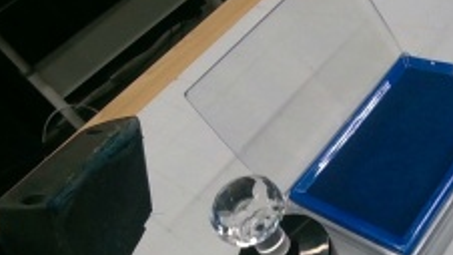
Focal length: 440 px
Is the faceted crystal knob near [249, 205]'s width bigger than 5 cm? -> nope
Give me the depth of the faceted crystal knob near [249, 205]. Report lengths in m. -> ~0.191 m
